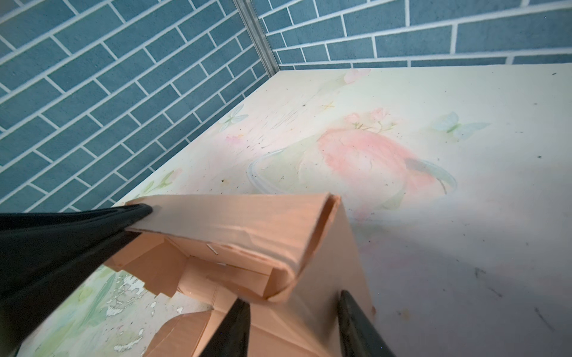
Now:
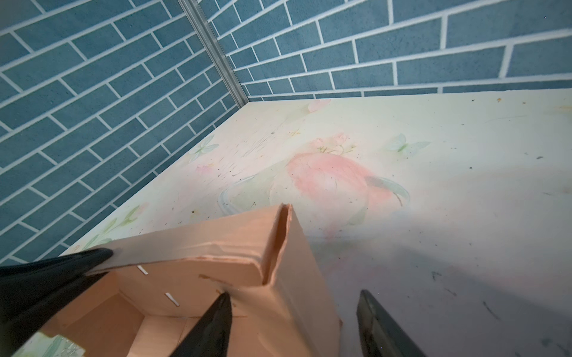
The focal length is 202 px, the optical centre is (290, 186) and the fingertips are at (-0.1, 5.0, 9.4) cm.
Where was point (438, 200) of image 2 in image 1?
[491, 191]
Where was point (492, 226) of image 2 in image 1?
[558, 226]
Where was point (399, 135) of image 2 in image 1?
[450, 113]
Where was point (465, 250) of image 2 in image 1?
[519, 250]
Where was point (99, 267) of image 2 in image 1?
[138, 224]
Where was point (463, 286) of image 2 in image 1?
[511, 287]
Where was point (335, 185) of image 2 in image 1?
[369, 165]
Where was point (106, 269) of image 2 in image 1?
[141, 230]
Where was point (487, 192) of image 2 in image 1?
[557, 187]
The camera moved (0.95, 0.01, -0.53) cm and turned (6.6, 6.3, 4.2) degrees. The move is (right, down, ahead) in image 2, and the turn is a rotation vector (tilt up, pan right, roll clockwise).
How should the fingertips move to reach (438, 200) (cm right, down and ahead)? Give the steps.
In image 1: (491, 191)
Lens distortion: small
With the camera's turn undone = (491, 191) rotated by (-6.6, -6.3, -4.2) degrees = (453, 200)
Parallax in x = 453 - 438 = 15 px
Pixels from centre = 453 - 290 = 163 px
Depth = (focal length * move right - pixels from centre * move ahead) / parallax = (202 * 0.95 - 163 * (-0.53)) / 15 = (191.9 - (-86.39)) / 15 = 278.29 / 15 = 18.6 cm
Right of the camera = (x - centre x) * depth / focal length = (438 - 290) * 18.6 / 202 = 13.6 cm
Down from the camera = (y - centre y) * depth / focal length = (200 - 186) * 18.6 / 202 = 1.3 cm
From the fingertips = (right, down, depth) - fingertips = (13.6, 1.3, 18.6) - (-0.1, 5.0, 9.4) = (13.7, -3.7, 9.2) cm
Between the fingers? no
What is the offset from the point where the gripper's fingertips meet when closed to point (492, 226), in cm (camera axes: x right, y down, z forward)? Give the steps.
In image 1: (558, 226)
Lens distortion: small
With the camera's turn undone = (558, 226) rotated by (-6.6, -6.3, -4.2) degrees = (512, 227)
Parallax in x = 512 - 492 = 20 px
Pixels from centre = 512 - 290 = 222 px
Depth = (focal length * move right - pixels from centre * move ahead) / parallax = (202 * 0.95 - 222 * (-0.53)) / 20 = (191.9 - (-117.66)) / 20 = 309.56 / 20 = 15.5 cm
Right of the camera: about 15.5 cm
Down from the camera: about 2.8 cm
From the fingertips = (right, down, depth) - fingertips = (15.5, 2.8, 15.5) - (-0.1, 5.0, 9.4) = (15.6, -2.2, 6.1) cm
Between the fingers? no
